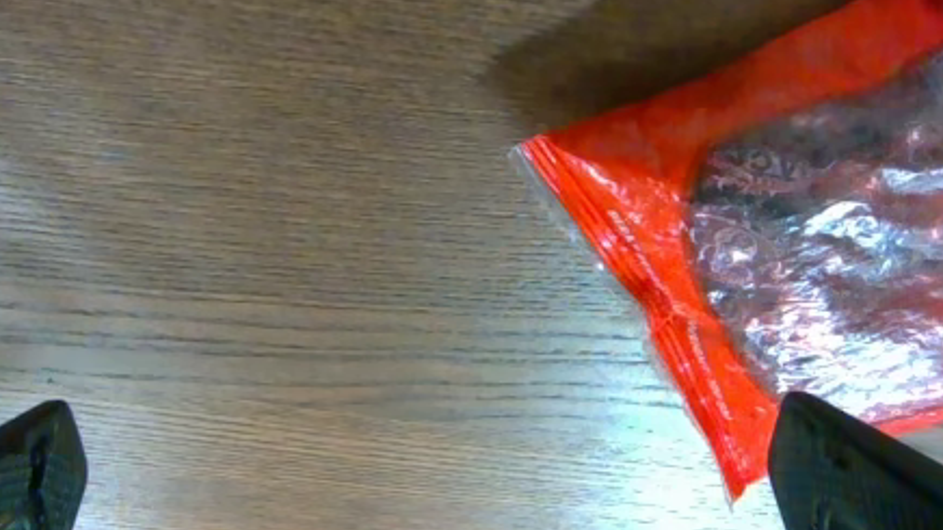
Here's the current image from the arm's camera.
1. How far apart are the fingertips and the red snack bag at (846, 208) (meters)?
0.098 meters.
